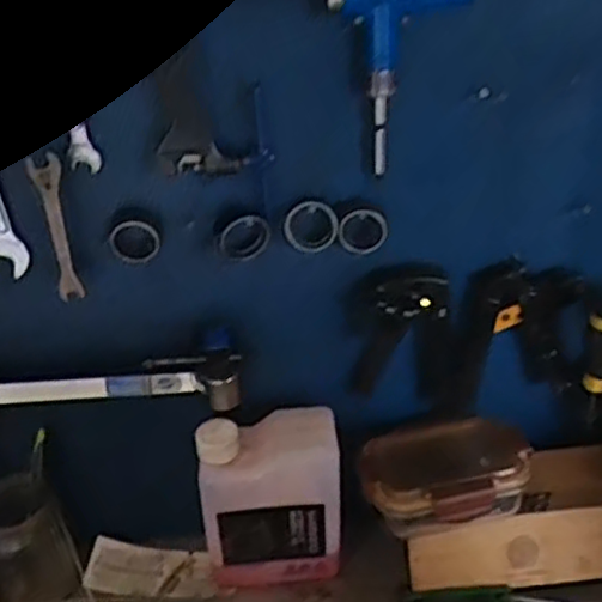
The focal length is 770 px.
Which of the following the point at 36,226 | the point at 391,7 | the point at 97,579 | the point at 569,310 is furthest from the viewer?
the point at 97,579

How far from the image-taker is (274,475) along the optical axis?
670mm

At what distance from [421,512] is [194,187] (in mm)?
322

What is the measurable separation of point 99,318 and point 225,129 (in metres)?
0.188

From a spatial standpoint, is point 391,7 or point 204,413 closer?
point 391,7

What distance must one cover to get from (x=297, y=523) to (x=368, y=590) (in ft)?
0.331

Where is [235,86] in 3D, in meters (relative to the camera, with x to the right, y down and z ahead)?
(-0.048, -0.155, 0.561)

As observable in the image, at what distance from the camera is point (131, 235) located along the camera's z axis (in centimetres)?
59.9

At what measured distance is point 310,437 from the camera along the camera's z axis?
2.214ft

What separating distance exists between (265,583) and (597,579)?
30.8 centimetres

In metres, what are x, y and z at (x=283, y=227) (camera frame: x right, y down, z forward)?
(-0.014, -0.058, 0.610)

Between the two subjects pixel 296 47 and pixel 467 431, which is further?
pixel 467 431

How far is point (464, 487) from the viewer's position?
64.7 centimetres

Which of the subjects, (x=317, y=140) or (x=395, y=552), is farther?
(x=395, y=552)

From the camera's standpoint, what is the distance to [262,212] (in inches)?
23.81

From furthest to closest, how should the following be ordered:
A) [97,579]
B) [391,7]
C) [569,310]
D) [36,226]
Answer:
[97,579] → [569,310] → [36,226] → [391,7]

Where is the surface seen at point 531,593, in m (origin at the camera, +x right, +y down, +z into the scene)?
(0.213, 0.269, 0.703)

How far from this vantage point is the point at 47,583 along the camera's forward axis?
71.7 centimetres

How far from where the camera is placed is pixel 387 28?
1.770 feet

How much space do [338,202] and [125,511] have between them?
37.7 cm

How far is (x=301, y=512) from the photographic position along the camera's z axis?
2.257ft

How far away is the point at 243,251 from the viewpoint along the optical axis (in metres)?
0.614

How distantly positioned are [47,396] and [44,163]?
0.208 meters
